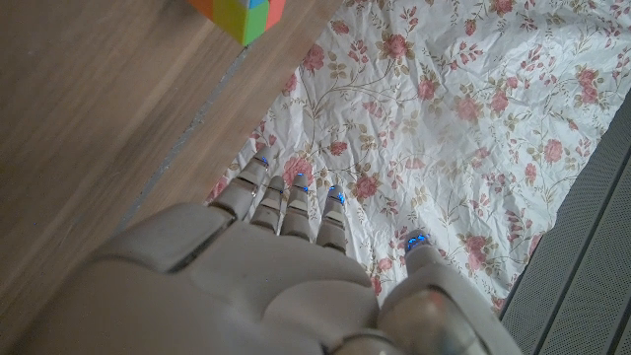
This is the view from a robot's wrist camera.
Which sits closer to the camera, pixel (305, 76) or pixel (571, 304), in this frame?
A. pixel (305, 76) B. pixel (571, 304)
A
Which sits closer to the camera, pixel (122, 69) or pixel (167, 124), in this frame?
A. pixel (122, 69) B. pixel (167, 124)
A
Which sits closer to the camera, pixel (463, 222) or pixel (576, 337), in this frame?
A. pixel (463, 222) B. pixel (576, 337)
A
